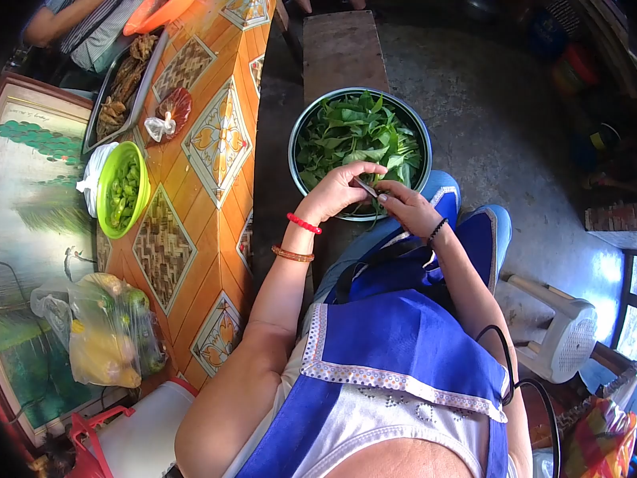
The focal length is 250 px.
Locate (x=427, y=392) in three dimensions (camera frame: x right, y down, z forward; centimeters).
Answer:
(9.1, 13.1, 16.3)

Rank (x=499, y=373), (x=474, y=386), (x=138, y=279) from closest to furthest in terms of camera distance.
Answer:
(x=474, y=386) → (x=499, y=373) → (x=138, y=279)

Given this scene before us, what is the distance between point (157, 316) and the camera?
38.0 centimetres

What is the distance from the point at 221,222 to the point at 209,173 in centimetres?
7.9

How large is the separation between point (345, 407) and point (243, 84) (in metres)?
0.49

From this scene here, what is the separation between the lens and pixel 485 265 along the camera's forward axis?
42.5 cm

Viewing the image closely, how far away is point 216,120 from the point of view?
0.34 m

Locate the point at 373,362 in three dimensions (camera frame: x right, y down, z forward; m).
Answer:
(0.043, 0.098, 0.174)

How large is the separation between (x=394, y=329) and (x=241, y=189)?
1.088 feet

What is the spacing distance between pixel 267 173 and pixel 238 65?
2.521 feet

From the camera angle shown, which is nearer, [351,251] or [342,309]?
[342,309]

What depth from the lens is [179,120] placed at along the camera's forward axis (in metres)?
0.34

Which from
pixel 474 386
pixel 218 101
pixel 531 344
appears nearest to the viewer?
pixel 474 386

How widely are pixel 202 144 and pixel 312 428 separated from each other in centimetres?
40.1

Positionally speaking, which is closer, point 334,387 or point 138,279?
point 334,387

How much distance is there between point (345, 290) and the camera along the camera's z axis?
0.38 m

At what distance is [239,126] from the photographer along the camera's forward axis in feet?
1.25

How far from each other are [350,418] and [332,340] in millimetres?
72

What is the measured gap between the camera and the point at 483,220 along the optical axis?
437mm

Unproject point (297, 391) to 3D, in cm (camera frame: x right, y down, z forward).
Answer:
(-1.8, 11.6, 16.1)

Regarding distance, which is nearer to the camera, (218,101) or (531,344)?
(218,101)

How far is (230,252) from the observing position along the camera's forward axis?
0.38 m

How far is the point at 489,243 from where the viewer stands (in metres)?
0.42
